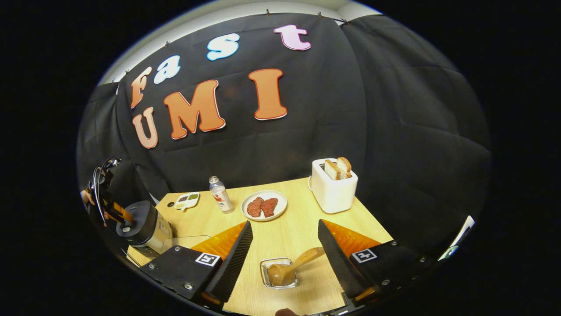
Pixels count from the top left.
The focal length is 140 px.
The surface at [382, 181] is at a depth of 27 inches.
The scene depth at the wooden table located at [298, 237] is 16 inches.
The wooden spoon located at [295, 265] lies at roughly 7 inches from the camera.
In camera coordinates, the surface at [296, 229] has a depth of 18 inches.
The distance separating the white toaster located at [333, 188] and the small bottle located at [221, 194] is roughly 17 inches.
The distance from the camera to the small bottle located at [221, 194] is 21 inches.
From where the picture was taken, the white toaster located at [333, 188] is about 17 inches away.
The distance between the camera and the surface at [217, 87] comes out to 24 inches.
